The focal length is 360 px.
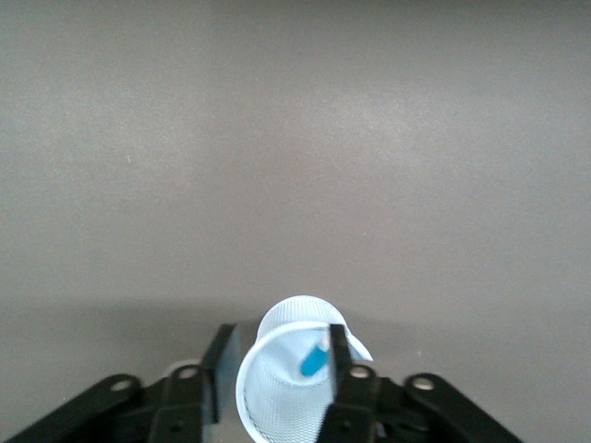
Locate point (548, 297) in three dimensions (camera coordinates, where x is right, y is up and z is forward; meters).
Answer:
(0.228, -0.068, 0.322)

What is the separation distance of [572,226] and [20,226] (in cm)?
49.3

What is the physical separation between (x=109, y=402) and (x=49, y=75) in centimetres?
32.2

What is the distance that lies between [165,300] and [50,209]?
0.130m

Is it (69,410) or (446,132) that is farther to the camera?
(446,132)

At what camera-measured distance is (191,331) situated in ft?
1.035

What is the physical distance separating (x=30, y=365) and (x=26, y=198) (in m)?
0.147

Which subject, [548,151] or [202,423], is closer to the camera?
[202,423]

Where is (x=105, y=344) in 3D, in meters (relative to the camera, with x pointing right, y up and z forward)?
(-0.170, -0.108, 0.314)

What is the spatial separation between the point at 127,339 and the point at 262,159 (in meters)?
0.199

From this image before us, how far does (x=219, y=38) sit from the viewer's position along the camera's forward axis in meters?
0.313

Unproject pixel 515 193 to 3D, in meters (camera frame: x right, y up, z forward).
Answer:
(0.197, 0.027, 0.320)

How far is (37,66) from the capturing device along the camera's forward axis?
1.017ft

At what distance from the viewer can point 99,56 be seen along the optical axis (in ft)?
1.021

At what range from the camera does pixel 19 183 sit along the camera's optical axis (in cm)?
31.1

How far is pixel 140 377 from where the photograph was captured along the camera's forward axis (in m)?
0.315

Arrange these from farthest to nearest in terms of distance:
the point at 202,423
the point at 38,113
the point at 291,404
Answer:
the point at 38,113 > the point at 291,404 > the point at 202,423

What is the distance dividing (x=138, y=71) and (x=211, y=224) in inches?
5.89

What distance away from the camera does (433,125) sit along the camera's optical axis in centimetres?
31.8

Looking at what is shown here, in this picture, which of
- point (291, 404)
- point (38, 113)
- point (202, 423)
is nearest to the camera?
point (202, 423)

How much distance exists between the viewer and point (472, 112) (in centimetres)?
31.9

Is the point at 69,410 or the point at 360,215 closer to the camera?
the point at 69,410

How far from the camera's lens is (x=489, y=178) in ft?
1.049
